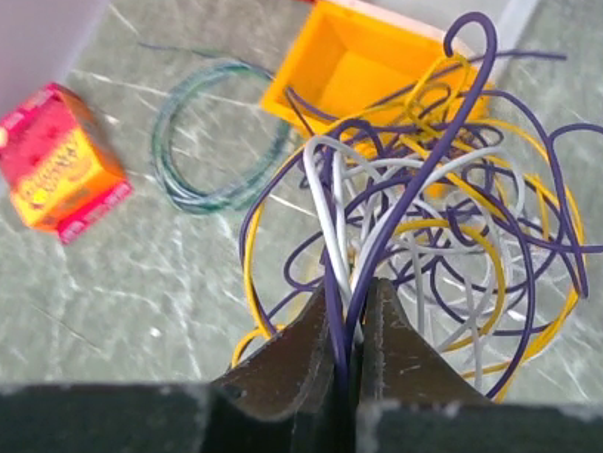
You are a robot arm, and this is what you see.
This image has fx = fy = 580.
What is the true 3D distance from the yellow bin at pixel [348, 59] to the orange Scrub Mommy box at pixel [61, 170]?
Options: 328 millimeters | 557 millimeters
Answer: 328 millimeters
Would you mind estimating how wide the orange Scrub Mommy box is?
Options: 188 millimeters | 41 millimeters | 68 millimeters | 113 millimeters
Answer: 113 millimeters
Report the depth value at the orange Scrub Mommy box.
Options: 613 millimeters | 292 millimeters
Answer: 613 millimeters
